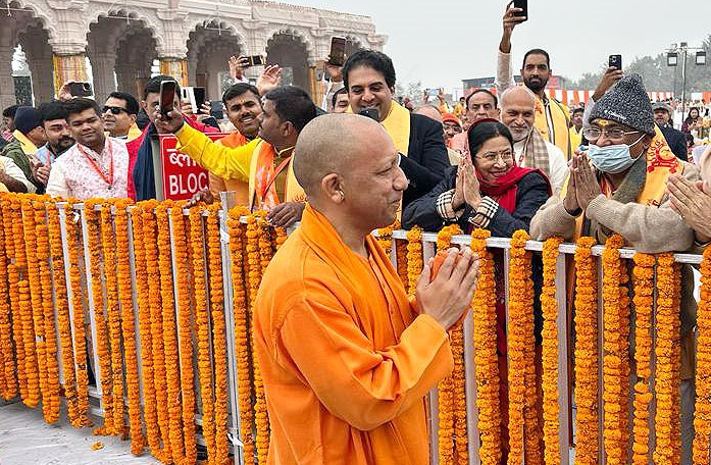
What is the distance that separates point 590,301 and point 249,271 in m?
1.89

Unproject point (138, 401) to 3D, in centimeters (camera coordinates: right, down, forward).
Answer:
(-133, 104, 501)

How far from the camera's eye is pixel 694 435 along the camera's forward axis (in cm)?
295

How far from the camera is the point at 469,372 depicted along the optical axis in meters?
3.49

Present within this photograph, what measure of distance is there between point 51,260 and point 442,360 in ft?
12.6

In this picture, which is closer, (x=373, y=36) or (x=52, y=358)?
(x=52, y=358)

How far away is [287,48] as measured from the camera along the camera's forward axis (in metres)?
33.6

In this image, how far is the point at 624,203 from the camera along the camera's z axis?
3.00m

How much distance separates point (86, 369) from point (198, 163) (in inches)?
63.8

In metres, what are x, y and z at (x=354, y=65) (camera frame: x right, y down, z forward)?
(0.00, -0.93, 4.54)

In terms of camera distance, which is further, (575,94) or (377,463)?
(575,94)

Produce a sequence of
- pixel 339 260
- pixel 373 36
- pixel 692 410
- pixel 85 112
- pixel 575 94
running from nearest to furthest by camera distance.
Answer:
pixel 339 260
pixel 692 410
pixel 85 112
pixel 575 94
pixel 373 36

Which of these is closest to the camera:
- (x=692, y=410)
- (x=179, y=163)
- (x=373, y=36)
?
(x=692, y=410)

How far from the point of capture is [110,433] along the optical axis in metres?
5.16

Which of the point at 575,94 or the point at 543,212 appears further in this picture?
the point at 575,94

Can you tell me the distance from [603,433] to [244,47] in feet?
89.4

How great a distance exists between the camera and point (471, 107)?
19.9ft

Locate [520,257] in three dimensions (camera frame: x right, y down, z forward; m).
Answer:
(0.67, 0.10, 3.20)

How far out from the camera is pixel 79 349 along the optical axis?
526cm

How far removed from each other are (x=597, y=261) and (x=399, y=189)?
117cm

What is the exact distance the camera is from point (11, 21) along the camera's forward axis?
25.5m

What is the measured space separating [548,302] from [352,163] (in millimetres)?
1326

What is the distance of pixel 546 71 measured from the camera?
22.4 feet
